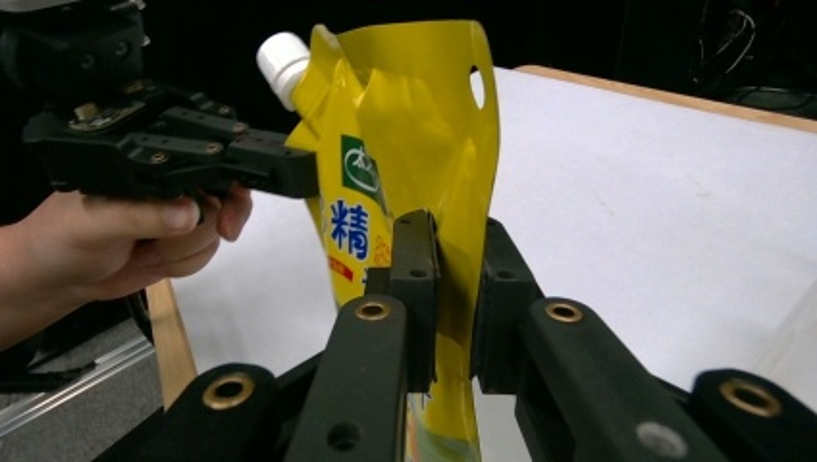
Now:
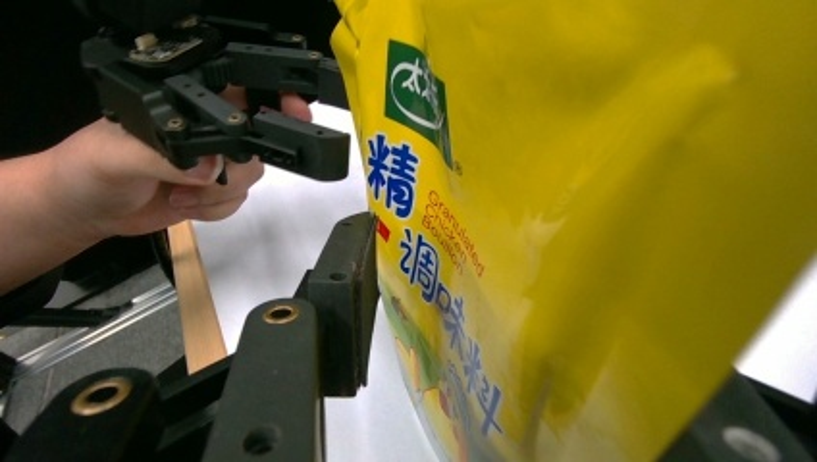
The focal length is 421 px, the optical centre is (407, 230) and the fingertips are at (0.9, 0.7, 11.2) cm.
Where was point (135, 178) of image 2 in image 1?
[111, 240]
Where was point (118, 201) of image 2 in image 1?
[94, 266]
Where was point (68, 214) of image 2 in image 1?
[43, 284]
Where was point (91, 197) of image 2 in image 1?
[66, 265]
